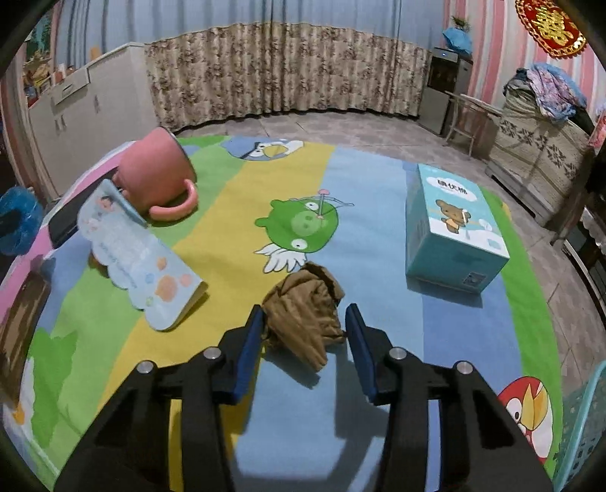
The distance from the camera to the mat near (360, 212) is 20.8 centimeters.
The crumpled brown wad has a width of 4.8 centimeters.
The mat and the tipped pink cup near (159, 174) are 18.9 centimeters apart.
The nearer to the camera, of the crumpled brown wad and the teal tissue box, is the crumpled brown wad.
